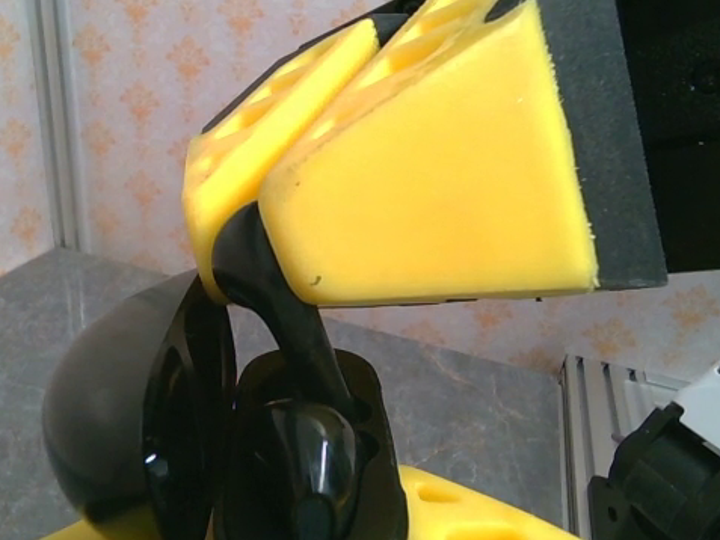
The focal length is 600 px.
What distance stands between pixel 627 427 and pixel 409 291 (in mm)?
652

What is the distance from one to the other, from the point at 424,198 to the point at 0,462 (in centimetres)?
54.0

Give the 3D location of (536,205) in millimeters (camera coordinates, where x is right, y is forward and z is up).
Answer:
(20, 69, 7)

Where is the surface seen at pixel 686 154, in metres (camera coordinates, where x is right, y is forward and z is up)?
(0.059, 0.113, 0.021)

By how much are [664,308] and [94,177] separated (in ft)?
2.499

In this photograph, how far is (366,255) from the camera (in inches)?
2.62

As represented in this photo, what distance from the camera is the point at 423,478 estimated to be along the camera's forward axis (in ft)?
0.266

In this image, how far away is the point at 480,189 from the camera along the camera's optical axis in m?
0.068

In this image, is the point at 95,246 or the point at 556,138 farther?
the point at 95,246

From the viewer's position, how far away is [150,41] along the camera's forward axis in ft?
2.386

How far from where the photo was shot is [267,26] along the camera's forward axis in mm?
686

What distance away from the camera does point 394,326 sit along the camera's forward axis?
0.796m

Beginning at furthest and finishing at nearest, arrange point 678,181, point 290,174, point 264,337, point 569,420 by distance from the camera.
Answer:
point 264,337 → point 569,420 → point 678,181 → point 290,174

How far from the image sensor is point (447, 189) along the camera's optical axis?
2.63 inches

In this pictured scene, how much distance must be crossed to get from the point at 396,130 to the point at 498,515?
4.7cm

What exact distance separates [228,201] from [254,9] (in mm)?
681

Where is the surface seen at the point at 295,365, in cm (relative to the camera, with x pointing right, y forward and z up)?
(-0.8, 7.0, -1.1)

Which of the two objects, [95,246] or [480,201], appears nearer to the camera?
[480,201]

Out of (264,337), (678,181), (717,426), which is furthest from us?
(264,337)

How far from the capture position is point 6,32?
0.696 metres

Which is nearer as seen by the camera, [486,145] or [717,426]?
[486,145]

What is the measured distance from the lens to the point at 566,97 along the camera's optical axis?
2.73 inches
